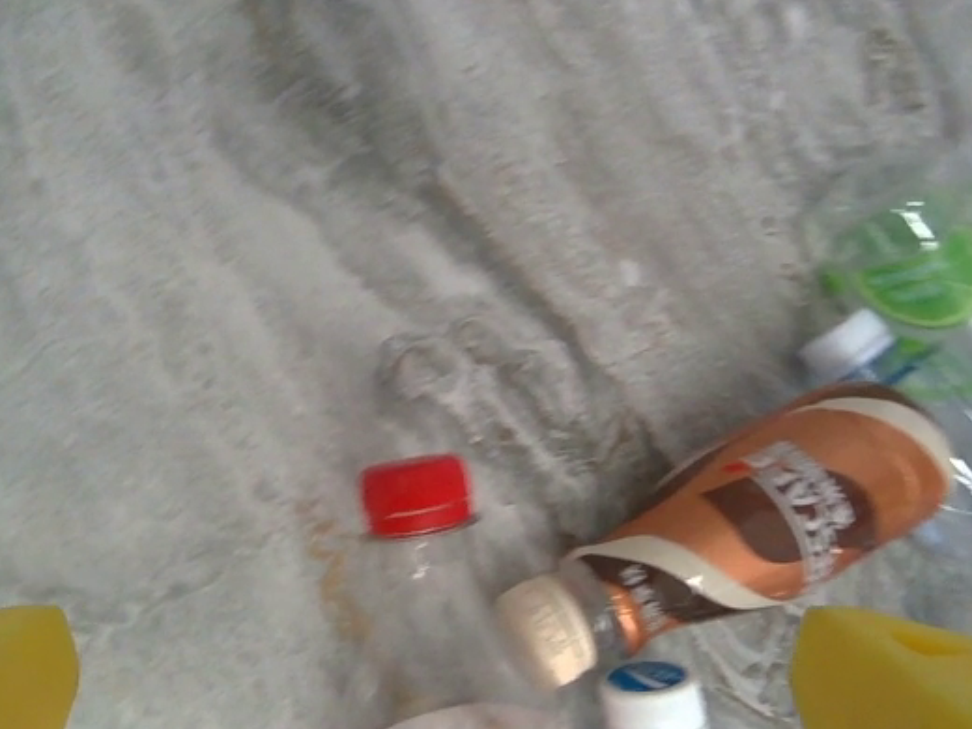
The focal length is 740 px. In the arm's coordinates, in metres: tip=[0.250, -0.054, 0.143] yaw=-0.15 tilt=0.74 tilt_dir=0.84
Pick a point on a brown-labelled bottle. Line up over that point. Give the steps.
Brown-labelled bottle: at (757, 520)
Going straight down, the gripper lands at: (225, 557)
Offset right in the picture: about 0.154 m
Offset up in the picture: about 0.008 m
Picture right, in the arm's axes = (cos(yaw), sin(yaw)) = (cos(-0.15), sin(-0.15)) = (0.989, -0.149)
Picture up, in the arm's axes = (-sin(yaw), cos(yaw)) = (0.149, 0.989)
Move = offset right * picture right + offset up * picture up = 0.154 * (0.989, -0.149) + 0.008 * (0.149, 0.989) = (0.153, -0.015) m
New position = tip + move = (0.250, -0.054) + (0.153, -0.015) = (0.403, -0.069) m
Distance to move = sqrt(0.153^2 + (-0.015)^2) = 0.154 m
Already lined up (within 0.02 m)? 0.154 >= 0.02, so no
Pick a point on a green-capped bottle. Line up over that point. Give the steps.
Green-capped bottle: at (907, 260)
Going straight down, the gripper lands at: (225, 557)
Offset right in the picture: about 0.251 m
Offset up in the picture: about 0.106 m
Picture right, in the arm's axes = (cos(yaw), sin(yaw)) = (cos(-0.15), sin(-0.15)) = (0.989, -0.149)
Picture up, in the arm's axes = (-sin(yaw), cos(yaw)) = (0.149, 0.989)
Move = offset right * picture right + offset up * picture up = 0.251 * (0.989, -0.149) + 0.106 * (0.149, 0.989) = (0.264, 0.067) m
New position = tip + move = (0.250, -0.054) + (0.264, 0.067) = (0.514, 0.013) m
Distance to move = sqrt(0.264^2 + 0.067^2) = 0.272 m
Already lined up (within 0.02 m)? 0.272 >= 0.02, so no
